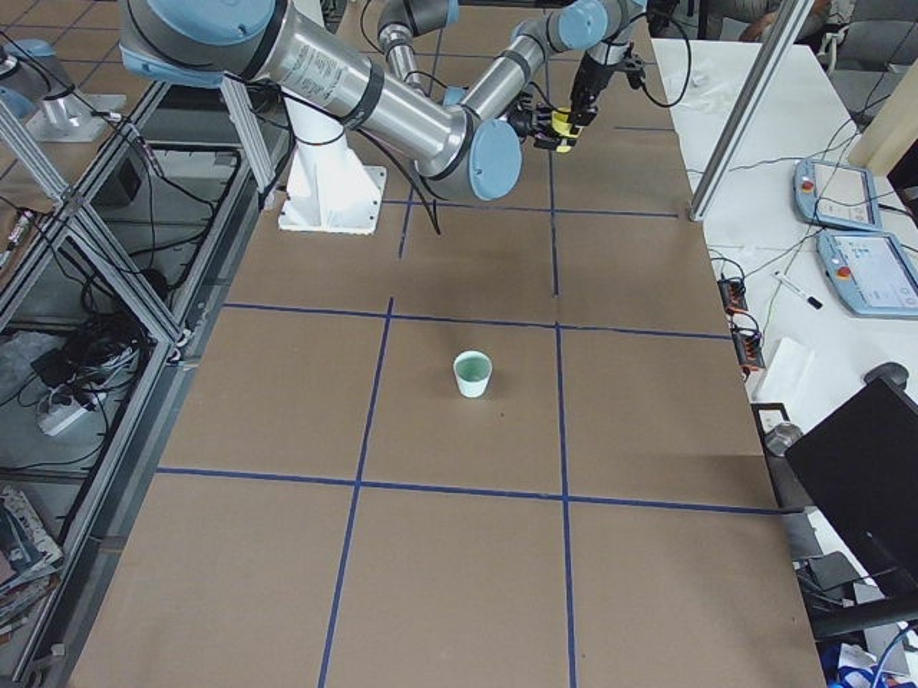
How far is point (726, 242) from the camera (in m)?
1.541
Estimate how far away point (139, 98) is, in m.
1.834
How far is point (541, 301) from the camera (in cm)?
128.2
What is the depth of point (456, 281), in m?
1.317
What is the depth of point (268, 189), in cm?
143.5
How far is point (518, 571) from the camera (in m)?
0.934
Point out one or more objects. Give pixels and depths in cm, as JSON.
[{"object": "aluminium frame post", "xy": [789, 23], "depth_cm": 101.4}, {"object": "black computer monitor", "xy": [858, 469], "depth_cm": 83.2}]
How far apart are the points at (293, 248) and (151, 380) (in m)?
1.035
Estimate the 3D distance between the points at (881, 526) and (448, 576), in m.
0.696
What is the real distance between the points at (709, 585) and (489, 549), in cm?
38.3
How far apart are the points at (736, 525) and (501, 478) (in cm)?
43.9
